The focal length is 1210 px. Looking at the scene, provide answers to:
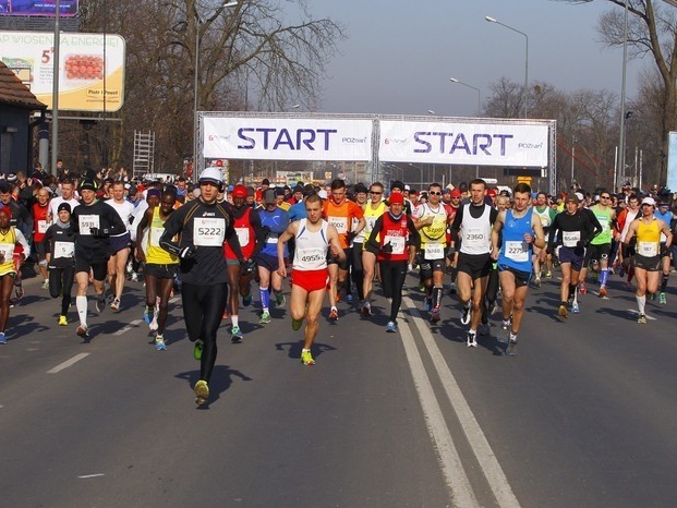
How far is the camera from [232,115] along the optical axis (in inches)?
1334

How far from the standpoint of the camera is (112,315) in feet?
58.6

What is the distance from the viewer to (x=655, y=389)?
11.6 metres

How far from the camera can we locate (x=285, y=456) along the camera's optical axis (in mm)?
8035

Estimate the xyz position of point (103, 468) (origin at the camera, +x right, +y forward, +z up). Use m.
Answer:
(-1.48, 7.65, -1.35)

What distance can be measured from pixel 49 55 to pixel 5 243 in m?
33.5

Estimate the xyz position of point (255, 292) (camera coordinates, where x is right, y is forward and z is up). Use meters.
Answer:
(-1.54, 22.54, -0.72)

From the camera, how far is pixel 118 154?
5618 centimetres

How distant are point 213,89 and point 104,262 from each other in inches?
1612

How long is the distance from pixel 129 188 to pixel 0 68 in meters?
16.7

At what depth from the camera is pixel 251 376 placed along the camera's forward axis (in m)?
11.8

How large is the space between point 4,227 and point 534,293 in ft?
38.3

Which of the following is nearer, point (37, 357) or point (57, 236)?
point (37, 357)

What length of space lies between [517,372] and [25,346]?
18.9 feet

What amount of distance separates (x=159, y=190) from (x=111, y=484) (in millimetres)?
11123

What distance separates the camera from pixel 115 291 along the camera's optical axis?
61.6 ft

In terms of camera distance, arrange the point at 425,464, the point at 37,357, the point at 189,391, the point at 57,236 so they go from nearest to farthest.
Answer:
1. the point at 425,464
2. the point at 189,391
3. the point at 37,357
4. the point at 57,236

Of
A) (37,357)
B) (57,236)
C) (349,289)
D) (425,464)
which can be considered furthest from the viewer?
(349,289)

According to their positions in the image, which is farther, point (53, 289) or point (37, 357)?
point (53, 289)

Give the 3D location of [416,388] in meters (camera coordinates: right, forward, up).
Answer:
(0.72, 11.09, -1.23)

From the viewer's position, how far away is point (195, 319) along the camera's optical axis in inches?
405

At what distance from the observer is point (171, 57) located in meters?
55.0

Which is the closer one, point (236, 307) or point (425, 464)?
point (425, 464)
